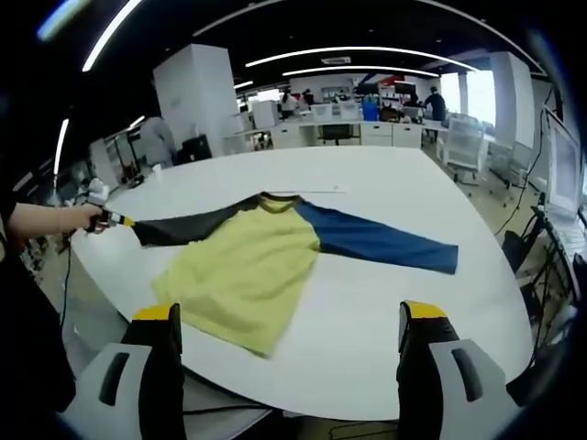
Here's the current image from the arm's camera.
The offset in depth of point (209, 100) relative to the dark grey sleeve @ (183, 227) is 192 cm.
The picture puts the white table @ (385, 183) at a depth of 61 cm.
The segment joining the blue sleeve @ (376, 240) and the thin pale strip @ (312, 192) has a length of 30 cm.
Between the white table @ (385, 183) and point (405, 125), the distance is 192 cm.
